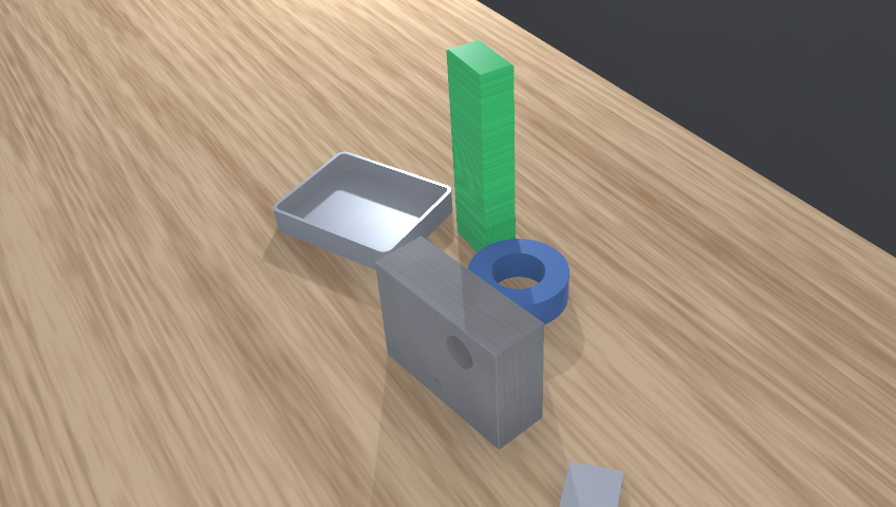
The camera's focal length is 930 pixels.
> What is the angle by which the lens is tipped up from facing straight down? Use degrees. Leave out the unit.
50
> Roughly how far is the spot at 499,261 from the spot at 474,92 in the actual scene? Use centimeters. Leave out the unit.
10.6
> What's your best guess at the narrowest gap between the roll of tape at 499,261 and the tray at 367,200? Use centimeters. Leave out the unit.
4.8
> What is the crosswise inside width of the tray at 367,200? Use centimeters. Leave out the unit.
7.3
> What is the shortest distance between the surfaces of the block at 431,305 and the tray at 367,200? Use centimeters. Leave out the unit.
5.6
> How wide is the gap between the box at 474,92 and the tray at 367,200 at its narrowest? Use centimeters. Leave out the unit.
1.5
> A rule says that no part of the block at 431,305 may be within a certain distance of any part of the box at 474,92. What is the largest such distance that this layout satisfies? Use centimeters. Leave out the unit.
6.5
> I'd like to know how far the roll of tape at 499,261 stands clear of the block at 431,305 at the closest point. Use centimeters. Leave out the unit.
2.7
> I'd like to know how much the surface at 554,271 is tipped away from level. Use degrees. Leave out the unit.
0
